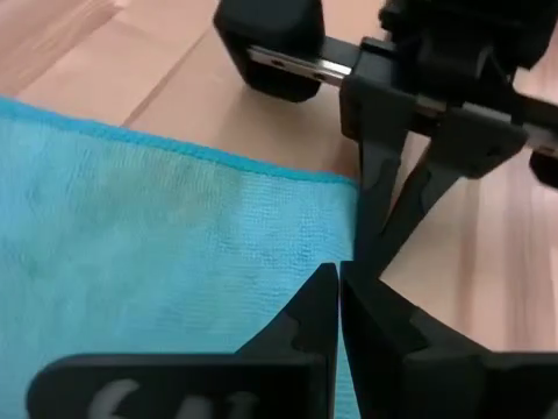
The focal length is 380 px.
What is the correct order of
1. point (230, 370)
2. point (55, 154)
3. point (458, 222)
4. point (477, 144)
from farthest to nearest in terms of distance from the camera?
point (458, 222), point (55, 154), point (477, 144), point (230, 370)

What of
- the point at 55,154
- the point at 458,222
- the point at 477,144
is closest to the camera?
the point at 477,144

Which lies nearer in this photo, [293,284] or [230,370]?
[230,370]

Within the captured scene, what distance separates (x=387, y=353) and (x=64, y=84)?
0.603 ft

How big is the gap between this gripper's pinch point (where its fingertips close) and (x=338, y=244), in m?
0.053

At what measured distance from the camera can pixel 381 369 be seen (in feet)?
0.216

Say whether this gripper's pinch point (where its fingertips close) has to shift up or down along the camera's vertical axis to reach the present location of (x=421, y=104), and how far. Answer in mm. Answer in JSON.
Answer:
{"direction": "up", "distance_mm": 63}

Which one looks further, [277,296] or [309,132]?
[309,132]

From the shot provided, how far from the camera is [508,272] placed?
17.9cm

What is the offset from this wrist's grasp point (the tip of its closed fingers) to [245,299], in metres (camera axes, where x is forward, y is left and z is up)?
(0.035, 0.029, -0.014)

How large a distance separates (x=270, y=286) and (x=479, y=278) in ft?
0.337

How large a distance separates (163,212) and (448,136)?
116 mm

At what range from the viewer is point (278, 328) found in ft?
0.215

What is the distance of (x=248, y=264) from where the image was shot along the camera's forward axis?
0.152 m

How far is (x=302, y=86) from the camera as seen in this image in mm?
192

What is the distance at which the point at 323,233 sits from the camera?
16.3 cm

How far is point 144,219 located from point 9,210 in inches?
1.83

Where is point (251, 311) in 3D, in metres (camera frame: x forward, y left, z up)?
(0.141, 0.010, -0.038)

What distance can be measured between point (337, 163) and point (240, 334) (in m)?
0.098

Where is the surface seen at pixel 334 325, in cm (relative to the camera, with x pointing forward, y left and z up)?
(6.8, -1.0, -2.1)

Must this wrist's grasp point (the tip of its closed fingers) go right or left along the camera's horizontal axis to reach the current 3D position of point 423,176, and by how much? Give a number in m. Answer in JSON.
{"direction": "right", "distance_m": 0.042}

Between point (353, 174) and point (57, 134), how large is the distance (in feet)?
0.442

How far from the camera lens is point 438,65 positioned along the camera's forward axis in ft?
0.452

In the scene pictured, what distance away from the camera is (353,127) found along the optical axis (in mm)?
164

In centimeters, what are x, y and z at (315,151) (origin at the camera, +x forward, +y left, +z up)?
(19.2, -1.9, 2.9)

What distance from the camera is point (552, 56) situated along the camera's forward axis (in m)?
0.317
